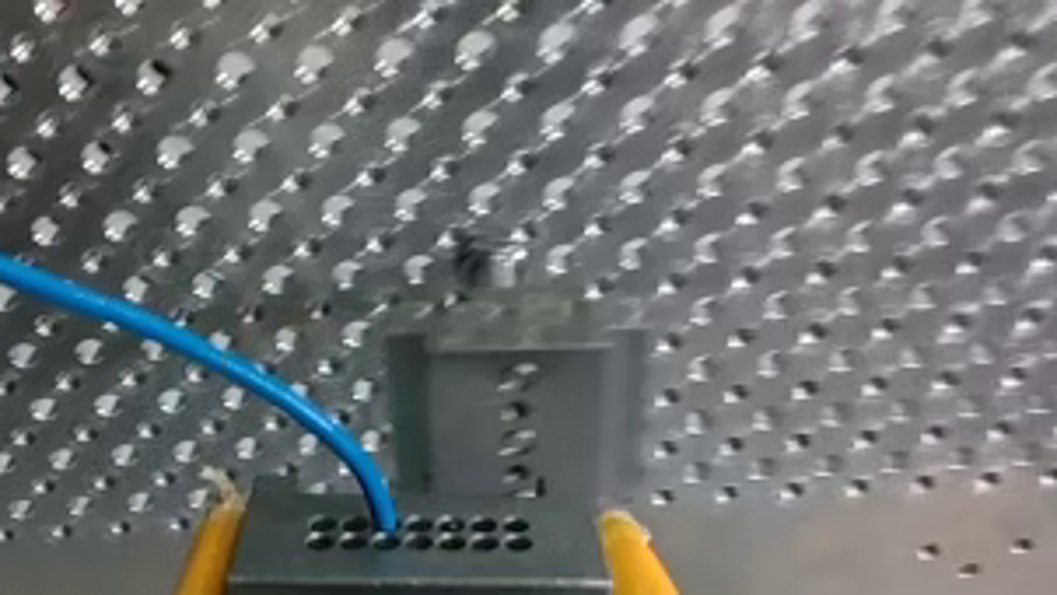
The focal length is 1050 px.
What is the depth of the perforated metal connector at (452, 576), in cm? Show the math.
Real size ≈ 4.0 cm
Opposite edges: (237, 561), (607, 588)
Size in the image = √((607 − 237)² + (588 − 561)²) = 371 px
Depth = focal length × real size / size in the image = 1050 × 4.0 / 371 = 11.3 cm
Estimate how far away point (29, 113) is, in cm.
27.1
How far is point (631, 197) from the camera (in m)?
0.28
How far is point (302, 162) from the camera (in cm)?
27.6
